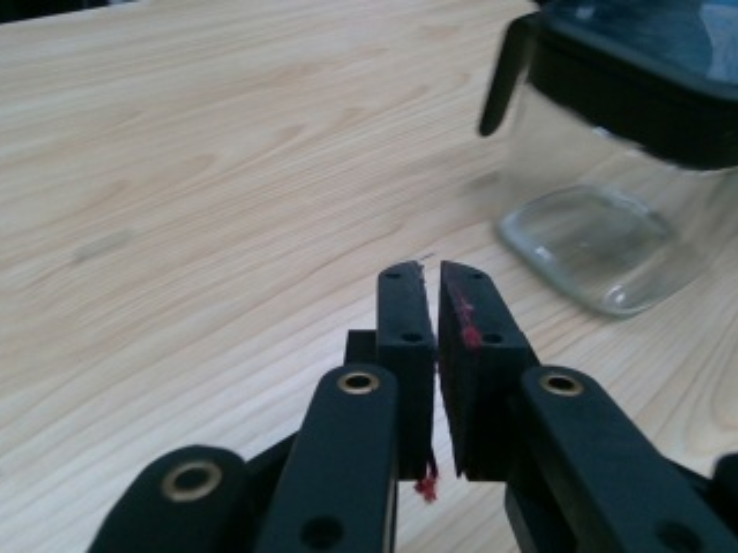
**Quick one: depth of pixel x=434, y=187? Give it in mm. Roughly is fine.**
Roughly 231 mm.

**So how far away from us is the jar located at x=630, y=217 in this picture? Give it in mm. Roughly is fine.**
Roughly 217 mm.

**Which one is farther, camera-wise: pixel x=432, y=224 or pixel x=31, y=28?**
Pixel x=31, y=28.

**Pixel x=729, y=436 — depth? Give it in mm. Roughly is fine.**
Roughly 148 mm.

**Pixel x=471, y=192 is how far from the camera? Give it in mm. Roughly is fine.**
Roughly 229 mm.

**Pick the farther one: pixel x=674, y=441 or pixel x=383, y=88.**
Pixel x=383, y=88.

**how far apart pixel x=729, y=436 and the jar located at x=630, y=217
Give it in mm. Roughly is fine.**
Roughly 102 mm.

